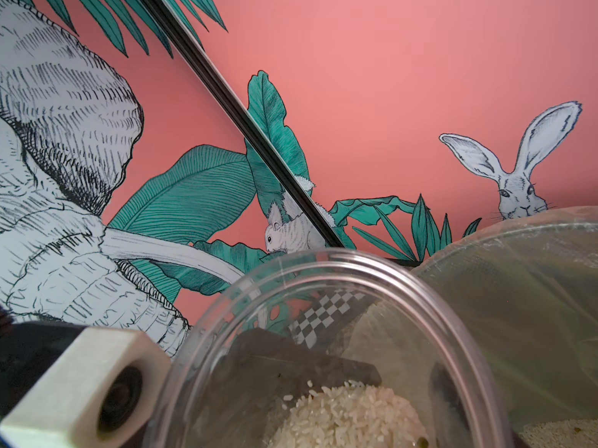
**Question:** Depth check: is point (x=553, y=282) in front of point (x=224, y=67) from the camera's point of view?
A: No
B: Yes
**Answer:** B

**Question:** depth from camera for point (x=118, y=278)
A: 108.8 centimetres
B: 57.9 centimetres
**Answer:** B

**Question:** how far away is the green-tinted bag at (x=574, y=330) from the camera in this shot
A: 45.3 centimetres
B: 21.1 centimetres
C: 9.9 centimetres
**Answer:** B

